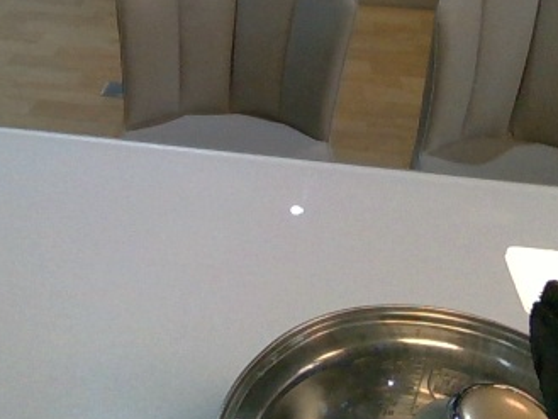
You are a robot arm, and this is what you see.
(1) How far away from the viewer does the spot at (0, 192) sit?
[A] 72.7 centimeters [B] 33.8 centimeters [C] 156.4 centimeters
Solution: [A]
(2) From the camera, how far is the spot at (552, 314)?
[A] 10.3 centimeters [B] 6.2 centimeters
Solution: [A]
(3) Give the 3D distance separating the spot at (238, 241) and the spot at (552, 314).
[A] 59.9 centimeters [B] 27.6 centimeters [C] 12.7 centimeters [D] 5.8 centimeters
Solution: [A]
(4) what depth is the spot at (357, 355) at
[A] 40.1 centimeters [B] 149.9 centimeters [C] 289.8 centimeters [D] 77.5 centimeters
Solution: [A]
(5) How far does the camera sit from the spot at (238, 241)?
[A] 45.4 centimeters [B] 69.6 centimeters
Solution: [B]
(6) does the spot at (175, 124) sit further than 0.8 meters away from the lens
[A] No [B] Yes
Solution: [B]
